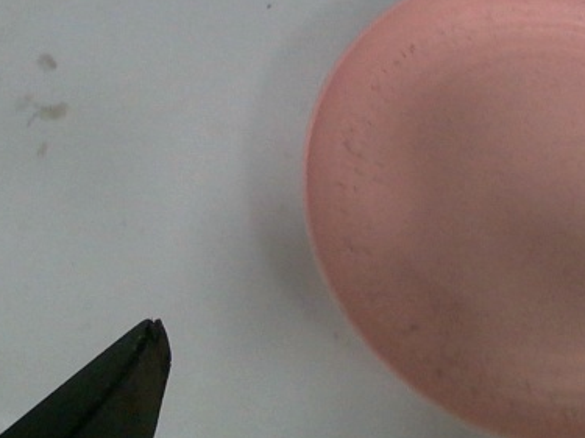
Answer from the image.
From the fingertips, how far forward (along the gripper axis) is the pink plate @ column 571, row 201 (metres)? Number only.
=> 0.170
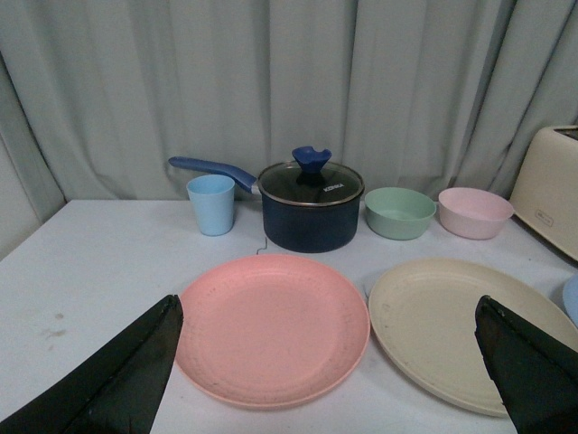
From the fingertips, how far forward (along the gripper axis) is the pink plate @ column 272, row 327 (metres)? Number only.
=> 0.231
